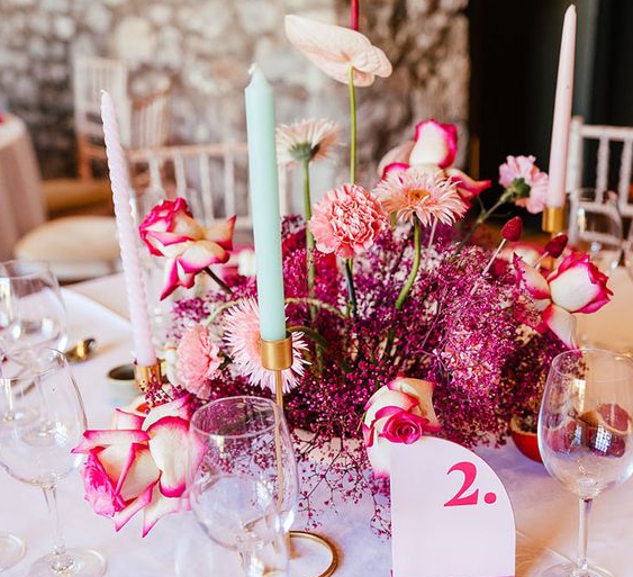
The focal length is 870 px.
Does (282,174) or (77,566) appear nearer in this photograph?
(77,566)

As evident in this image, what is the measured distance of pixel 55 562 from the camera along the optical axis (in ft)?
3.10

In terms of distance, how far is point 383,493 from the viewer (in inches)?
37.8

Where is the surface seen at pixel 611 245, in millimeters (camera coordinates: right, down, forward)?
(452, -65, 1329)

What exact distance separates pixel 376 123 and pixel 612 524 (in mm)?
2640

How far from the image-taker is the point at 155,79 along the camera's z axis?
13.1 feet

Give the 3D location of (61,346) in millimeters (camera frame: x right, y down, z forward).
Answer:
(-400, 91, 1385)

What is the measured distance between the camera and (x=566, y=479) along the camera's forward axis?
0.84 meters

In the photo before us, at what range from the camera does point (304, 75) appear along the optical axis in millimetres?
3354

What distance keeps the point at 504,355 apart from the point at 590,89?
3208 millimetres

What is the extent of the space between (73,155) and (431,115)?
2205 mm

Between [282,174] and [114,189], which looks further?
[282,174]

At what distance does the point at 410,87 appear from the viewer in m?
3.49

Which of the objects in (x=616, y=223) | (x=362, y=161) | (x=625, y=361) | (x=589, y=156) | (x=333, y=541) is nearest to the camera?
(x=625, y=361)

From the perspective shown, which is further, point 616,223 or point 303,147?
point 616,223

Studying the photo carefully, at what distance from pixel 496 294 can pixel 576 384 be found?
0.12 meters

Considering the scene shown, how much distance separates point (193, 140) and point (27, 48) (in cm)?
141

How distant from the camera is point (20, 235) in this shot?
3.05m

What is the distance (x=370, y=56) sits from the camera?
873 millimetres

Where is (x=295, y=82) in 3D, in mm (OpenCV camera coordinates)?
(-84, -804, 3387)

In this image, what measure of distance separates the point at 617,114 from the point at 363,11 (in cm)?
178

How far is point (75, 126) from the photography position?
452 centimetres

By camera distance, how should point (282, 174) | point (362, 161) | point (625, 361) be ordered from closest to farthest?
point (625, 361) < point (282, 174) < point (362, 161)
